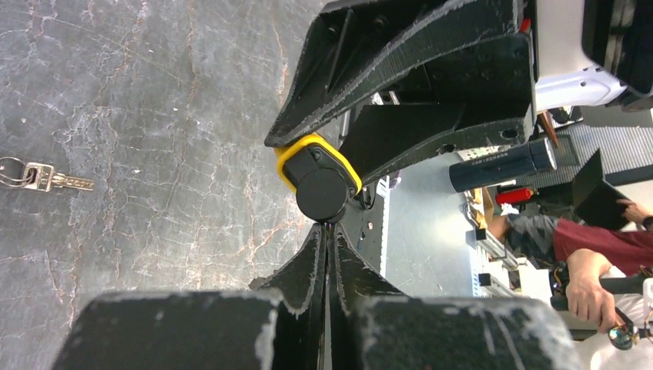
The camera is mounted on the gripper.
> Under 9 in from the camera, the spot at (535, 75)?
Yes.
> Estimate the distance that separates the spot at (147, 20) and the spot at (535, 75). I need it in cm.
32.7 cm.
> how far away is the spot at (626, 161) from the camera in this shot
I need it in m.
2.786 m.
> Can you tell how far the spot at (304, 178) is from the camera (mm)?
149 mm.
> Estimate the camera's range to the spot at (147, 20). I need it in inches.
12.2 in.
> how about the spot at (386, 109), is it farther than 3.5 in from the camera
Yes.
